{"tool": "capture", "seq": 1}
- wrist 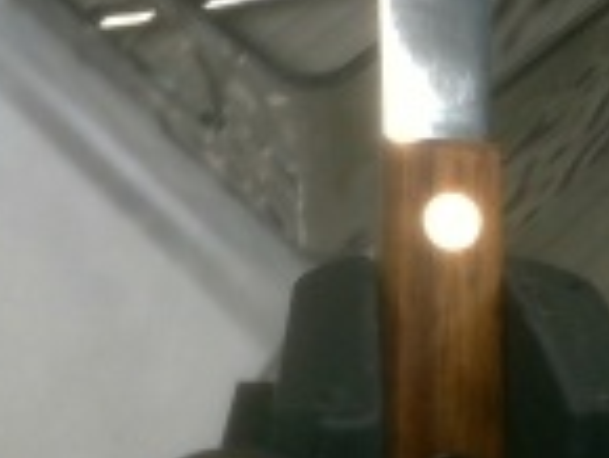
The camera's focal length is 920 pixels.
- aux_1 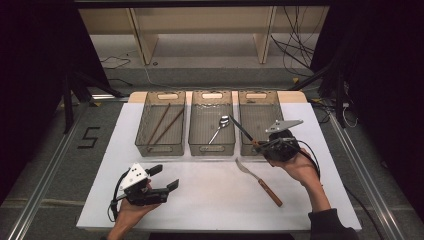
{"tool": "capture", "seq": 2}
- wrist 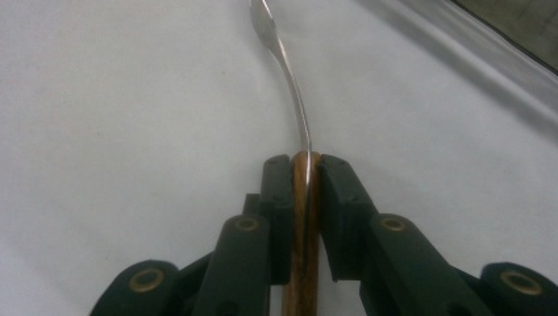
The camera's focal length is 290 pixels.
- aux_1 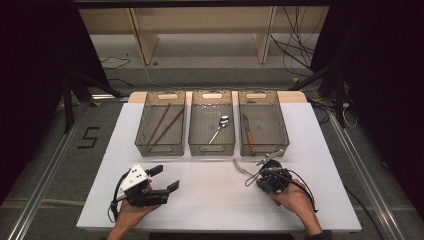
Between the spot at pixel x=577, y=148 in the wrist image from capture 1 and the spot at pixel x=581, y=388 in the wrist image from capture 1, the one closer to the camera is the spot at pixel x=581, y=388 in the wrist image from capture 1.
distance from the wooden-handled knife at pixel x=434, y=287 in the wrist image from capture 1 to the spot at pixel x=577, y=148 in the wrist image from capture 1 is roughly 15.3 centimeters
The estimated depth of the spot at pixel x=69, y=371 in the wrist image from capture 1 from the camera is 22.9 centimeters.
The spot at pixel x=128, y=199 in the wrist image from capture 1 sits 25.4 centimeters from the camera.
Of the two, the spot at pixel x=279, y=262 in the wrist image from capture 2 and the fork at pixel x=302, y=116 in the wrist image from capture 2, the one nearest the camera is the spot at pixel x=279, y=262 in the wrist image from capture 2.
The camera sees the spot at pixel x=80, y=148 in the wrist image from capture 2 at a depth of 11.8 centimeters.
